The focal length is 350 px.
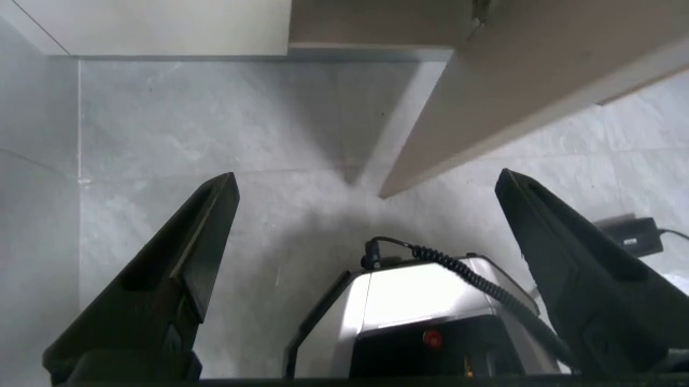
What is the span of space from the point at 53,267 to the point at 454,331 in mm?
682

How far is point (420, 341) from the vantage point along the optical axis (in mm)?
547

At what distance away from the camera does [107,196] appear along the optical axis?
0.69m

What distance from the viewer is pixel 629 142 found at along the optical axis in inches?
39.31

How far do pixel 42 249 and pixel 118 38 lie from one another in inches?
14.74

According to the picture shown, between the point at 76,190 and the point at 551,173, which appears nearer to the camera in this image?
the point at 76,190

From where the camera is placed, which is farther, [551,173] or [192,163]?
[551,173]

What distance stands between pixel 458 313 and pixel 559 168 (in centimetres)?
60.2

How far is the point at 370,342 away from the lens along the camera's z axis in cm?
53.6

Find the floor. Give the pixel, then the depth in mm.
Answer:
(215, 118), 765 mm

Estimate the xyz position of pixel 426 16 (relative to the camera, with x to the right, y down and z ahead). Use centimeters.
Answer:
(18.4, -39.4, 76.2)

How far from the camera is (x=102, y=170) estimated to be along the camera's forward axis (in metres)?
0.70

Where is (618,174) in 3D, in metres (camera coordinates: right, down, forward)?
(0.776, -0.063, 0.974)

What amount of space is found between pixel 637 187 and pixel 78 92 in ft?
4.62

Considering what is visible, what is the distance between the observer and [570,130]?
958 mm

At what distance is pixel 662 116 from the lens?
1.04 m

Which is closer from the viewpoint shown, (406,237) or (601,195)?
(406,237)

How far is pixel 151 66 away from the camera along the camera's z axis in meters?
0.75
